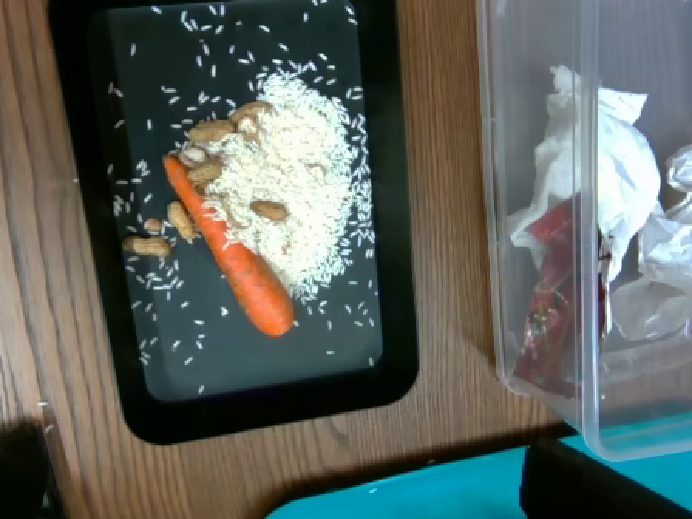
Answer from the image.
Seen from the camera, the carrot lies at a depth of 0.303 m.
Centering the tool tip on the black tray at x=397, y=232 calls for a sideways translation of 0.076 m right.
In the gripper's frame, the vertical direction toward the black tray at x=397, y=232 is down.
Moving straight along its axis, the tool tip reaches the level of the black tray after 0.251 m.
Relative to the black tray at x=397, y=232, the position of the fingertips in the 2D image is lower.
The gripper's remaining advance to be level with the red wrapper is 0.212 m.
